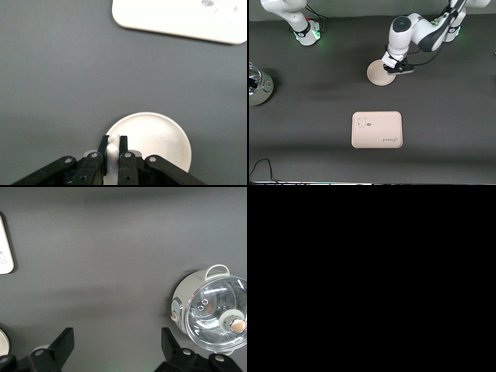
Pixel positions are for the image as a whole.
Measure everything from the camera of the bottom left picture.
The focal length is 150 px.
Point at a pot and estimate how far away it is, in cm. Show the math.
Pixel: (210, 308)
Edge pixels: (208, 268), (208, 350)
Size in pixels = 350 - 268 = 82 px
Physical size ≈ 25.9 cm
Depth = focal length × physical size / size in pixels = 150 × 25.9 / 82 = 47.4 cm
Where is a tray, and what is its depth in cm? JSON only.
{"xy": [5, 249], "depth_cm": 52.3}
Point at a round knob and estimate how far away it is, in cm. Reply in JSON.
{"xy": [238, 325], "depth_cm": 39.7}
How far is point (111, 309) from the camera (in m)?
0.58
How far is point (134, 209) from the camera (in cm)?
49.9
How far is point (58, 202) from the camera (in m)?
0.49
